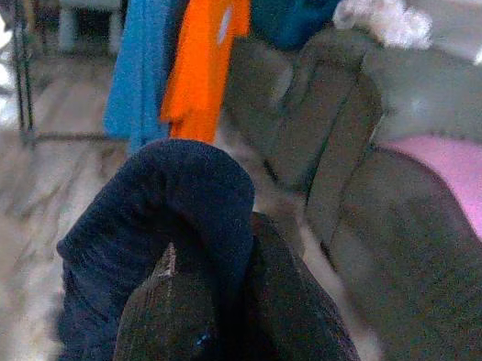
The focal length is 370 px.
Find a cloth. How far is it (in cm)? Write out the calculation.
Pixel: (156, 9)
Opposite edges: (116, 61), (170, 70)
Size in the image = sqrt((170 - 116)**2 + (70 - 61)**2) = 55 px
Physical size ~ 10.0 cm
Distance = focal length * physical size / size in the image = 370 * 10.0 / 55 = 67.3 cm
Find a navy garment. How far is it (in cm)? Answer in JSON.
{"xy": [181, 188], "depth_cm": 7.5}
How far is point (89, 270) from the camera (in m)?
0.11
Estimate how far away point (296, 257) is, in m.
0.07
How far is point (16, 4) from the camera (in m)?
1.11
